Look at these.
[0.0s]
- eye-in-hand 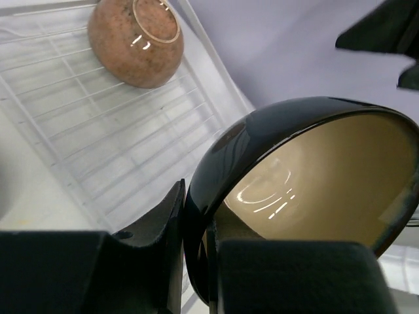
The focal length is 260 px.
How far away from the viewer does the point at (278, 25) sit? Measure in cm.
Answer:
47.3 centimetres
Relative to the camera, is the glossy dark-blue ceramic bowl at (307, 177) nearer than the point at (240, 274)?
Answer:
no
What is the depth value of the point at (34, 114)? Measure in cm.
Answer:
30.4 centimetres
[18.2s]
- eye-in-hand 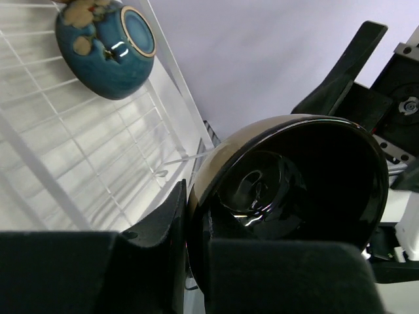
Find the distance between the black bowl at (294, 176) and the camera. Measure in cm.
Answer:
17.7 centimetres
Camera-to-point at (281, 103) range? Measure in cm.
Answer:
63.3 centimetres
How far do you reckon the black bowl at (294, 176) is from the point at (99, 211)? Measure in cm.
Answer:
26.0 centimetres
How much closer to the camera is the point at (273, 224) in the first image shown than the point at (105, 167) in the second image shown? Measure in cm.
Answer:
18.5 centimetres
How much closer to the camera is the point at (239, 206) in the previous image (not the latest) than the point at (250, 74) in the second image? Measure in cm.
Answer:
42.4 centimetres
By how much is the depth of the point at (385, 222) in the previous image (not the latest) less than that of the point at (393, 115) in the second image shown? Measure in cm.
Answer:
9.0 centimetres
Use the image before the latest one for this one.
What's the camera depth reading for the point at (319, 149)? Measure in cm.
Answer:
15.1 centimetres
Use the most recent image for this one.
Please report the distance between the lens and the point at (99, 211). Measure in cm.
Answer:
33.2 centimetres
